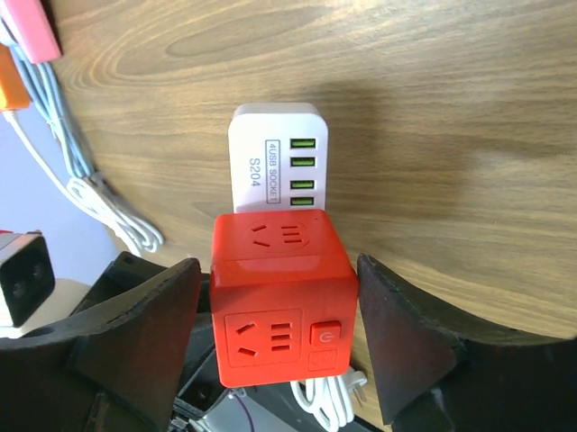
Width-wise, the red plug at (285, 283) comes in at 56 millimetres.
